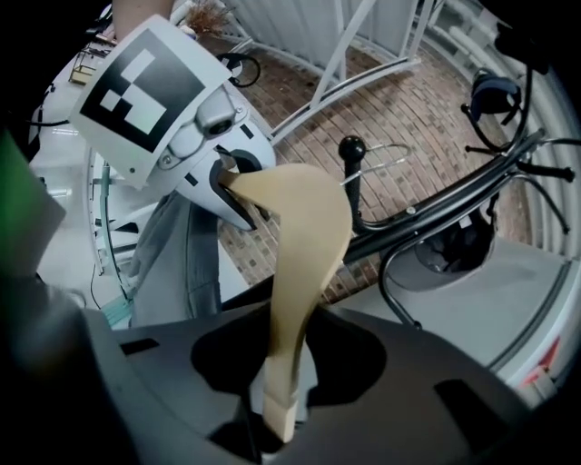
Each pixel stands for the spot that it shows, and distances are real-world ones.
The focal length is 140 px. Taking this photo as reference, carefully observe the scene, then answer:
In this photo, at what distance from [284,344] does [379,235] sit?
0.158 meters

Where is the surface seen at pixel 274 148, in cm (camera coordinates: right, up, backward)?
(-8.9, 43.8, -64.6)

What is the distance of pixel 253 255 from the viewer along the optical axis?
0.770 metres

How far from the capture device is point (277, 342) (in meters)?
0.077

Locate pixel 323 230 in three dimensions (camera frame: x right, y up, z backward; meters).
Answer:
(0.020, 0.001, -0.085)

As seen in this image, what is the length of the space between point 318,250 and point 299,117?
25.74 inches

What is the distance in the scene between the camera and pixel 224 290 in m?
0.765

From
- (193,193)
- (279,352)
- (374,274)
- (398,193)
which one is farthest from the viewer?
(374,274)

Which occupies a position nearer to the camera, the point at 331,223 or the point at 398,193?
the point at 331,223

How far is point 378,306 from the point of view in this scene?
39.8cm

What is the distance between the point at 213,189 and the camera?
0.111m

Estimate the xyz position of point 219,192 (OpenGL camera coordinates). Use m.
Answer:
(-0.068, 0.038, -0.118)

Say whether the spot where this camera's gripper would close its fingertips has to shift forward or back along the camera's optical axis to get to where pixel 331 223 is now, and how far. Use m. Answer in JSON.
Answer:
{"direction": "back", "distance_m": 0.022}

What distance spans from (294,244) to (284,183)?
50 millimetres

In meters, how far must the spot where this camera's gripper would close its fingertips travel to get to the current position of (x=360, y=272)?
0.620

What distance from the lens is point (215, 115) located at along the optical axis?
75mm

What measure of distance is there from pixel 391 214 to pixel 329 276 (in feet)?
2.101

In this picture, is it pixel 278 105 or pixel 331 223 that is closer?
pixel 331 223

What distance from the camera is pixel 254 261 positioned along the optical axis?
30.55 inches

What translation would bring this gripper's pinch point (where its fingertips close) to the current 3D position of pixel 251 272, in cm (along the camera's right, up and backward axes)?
(-24.1, -18.8, -69.3)

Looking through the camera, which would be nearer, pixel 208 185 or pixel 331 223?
pixel 331 223

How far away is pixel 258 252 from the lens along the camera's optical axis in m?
0.757

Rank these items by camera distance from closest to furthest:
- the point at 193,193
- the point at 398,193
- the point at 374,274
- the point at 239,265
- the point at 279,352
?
the point at 279,352
the point at 193,193
the point at 398,193
the point at 374,274
the point at 239,265

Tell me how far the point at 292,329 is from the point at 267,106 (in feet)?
3.142

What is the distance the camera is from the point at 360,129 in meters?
0.512

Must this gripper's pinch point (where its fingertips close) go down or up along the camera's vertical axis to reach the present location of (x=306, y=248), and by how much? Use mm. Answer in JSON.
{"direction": "up", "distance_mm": 43}

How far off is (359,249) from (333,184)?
4.33 inches
